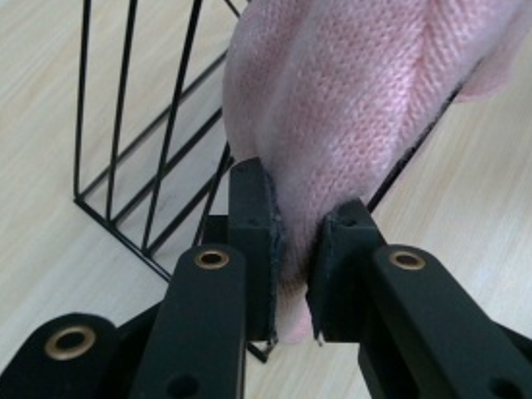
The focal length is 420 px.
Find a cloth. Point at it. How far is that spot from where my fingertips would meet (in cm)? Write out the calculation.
Where the fingertips would meet: at (281, 194), depth ≈ 11.4 cm
Cloth: at (368, 61), depth ≈ 9.8 cm
Ahead = object depth − fingertip depth = 9.8 − 11.4 = -1.6 cm
Right of the fingertips ≈ 1.9 cm
Down from the fingertips ≈ -3.2 cm
Straight-line distance = √(ahead² + right² + down²) = √((-1.6)² + 1.9² + (-3.2)²) = 4.1 cm
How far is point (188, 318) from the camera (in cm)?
5.8
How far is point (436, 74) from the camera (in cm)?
9.7
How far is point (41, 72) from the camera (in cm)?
33.7
